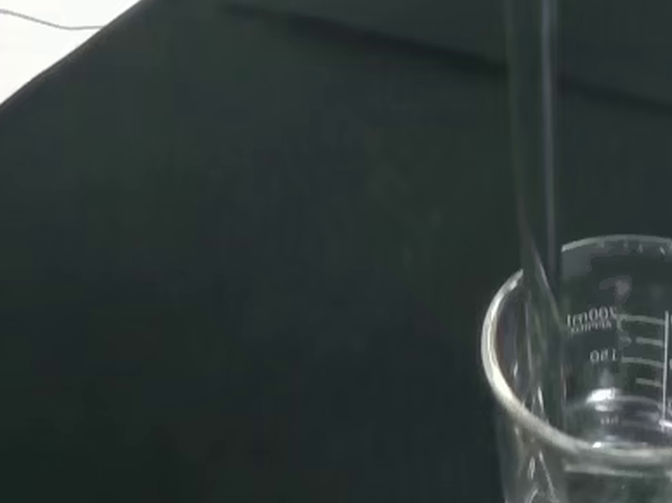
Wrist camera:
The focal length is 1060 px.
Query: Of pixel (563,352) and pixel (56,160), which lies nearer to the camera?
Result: pixel (563,352)
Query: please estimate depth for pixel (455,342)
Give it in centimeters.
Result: 37.5
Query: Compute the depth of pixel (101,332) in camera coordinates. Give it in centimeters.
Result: 40.9
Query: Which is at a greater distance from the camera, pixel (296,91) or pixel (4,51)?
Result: pixel (4,51)
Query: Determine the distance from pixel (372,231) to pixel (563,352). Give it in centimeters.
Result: 15.7
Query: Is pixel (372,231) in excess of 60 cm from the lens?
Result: No.
